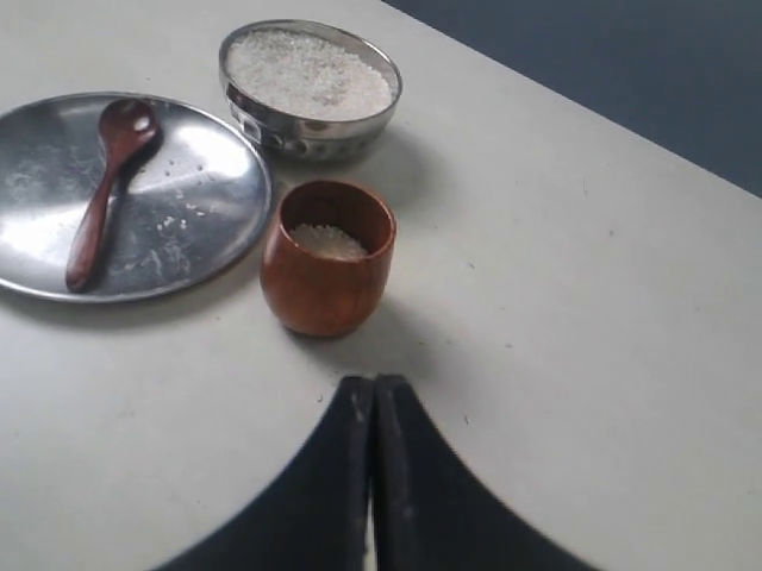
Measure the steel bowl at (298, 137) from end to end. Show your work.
Real span ≈ 13.0 cm
Edges: (219, 61), (390, 118)
Span in the image = √((390 − 219)² + (118 − 61)²) = 180 px
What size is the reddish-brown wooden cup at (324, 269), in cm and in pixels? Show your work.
Real span ≈ 9.0 cm
Edges: (311, 334), (342, 182)
Span in the image = √((342 − 311)² + (334 − 182)²) = 155 px
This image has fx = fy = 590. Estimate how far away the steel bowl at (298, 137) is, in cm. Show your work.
Distance = focal length × real span ÷ span in the image = 590 × 13.0 ÷ 180 = 42.6 cm
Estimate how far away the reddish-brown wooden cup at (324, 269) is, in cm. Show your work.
Distance = focal length × real span ÷ span in the image = 590 × 9.0 ÷ 155 = 34.3 cm
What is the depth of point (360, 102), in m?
0.454
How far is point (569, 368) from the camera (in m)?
0.387
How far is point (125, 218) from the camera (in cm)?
38.4
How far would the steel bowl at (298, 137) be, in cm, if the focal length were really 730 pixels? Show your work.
Distance = focal length × real span ÷ span in the image = 730 × 13.0 ÷ 180 = 52.7 cm
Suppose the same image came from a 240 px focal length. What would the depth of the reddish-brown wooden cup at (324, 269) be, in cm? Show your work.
Distance = focal length × real span ÷ span in the image = 240 × 9.0 ÷ 155 = 13.9 cm
